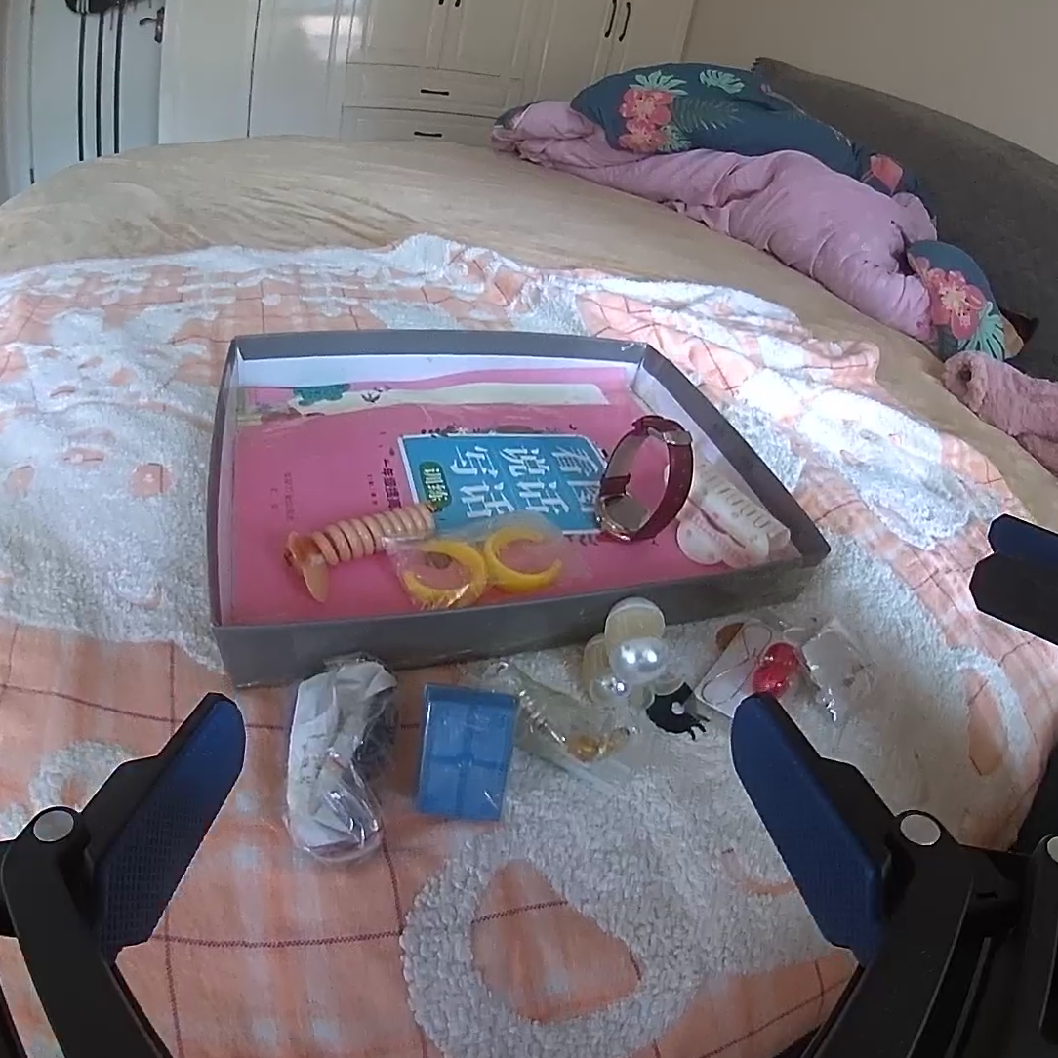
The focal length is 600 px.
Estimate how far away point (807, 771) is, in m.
0.080
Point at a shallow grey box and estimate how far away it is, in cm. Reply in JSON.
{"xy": [515, 640], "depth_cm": 24.4}
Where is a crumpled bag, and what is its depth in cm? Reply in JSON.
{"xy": [340, 755], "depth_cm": 17.9}
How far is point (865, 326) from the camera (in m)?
0.842
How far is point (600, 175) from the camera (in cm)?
133.7
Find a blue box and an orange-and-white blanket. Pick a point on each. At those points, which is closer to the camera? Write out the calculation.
Blue box: pixel (467, 762), depth ≈ 18.5 cm
Orange-and-white blanket: pixel (27, 541), depth ≈ 24.0 cm
Compare the depths: 18.5 < 24.0
Closer: blue box
